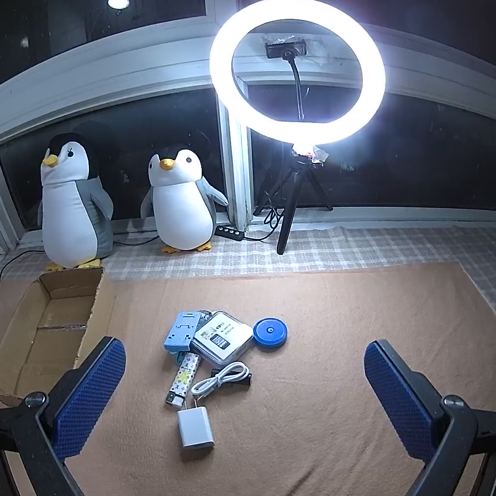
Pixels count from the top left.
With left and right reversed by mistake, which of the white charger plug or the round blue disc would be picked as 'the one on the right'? The white charger plug.
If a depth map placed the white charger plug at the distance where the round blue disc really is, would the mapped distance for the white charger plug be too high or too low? Too high.
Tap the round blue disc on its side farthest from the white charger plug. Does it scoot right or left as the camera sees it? Left.
